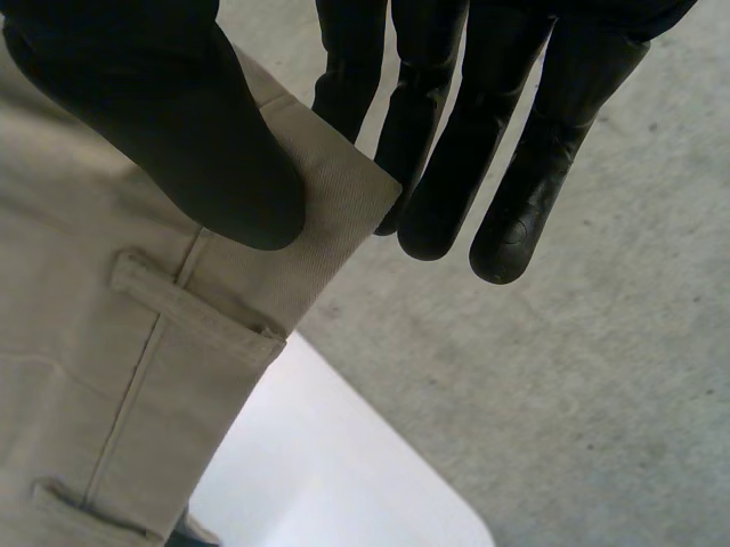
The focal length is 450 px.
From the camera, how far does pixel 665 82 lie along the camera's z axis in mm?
602

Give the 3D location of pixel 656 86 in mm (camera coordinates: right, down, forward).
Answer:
(402, -251, 606)

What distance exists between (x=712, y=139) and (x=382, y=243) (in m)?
0.473

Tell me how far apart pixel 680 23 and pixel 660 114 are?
0.119 metres

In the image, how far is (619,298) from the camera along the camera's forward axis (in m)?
0.642

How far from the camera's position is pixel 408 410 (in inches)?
29.25

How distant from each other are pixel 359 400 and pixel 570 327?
1.143 feet

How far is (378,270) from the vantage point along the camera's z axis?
0.736 m

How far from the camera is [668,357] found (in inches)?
24.87

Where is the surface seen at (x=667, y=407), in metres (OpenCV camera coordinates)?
(0.440, 0.197, 0.637)

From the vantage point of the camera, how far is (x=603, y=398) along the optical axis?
66.0cm

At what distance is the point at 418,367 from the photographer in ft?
2.404

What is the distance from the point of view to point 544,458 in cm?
69.1

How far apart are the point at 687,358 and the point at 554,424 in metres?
0.205

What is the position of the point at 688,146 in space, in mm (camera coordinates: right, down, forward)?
(443, -167, 602)

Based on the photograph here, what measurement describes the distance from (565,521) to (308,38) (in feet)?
2.851

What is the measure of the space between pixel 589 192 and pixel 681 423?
1.167ft

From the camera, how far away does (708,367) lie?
2.030 feet
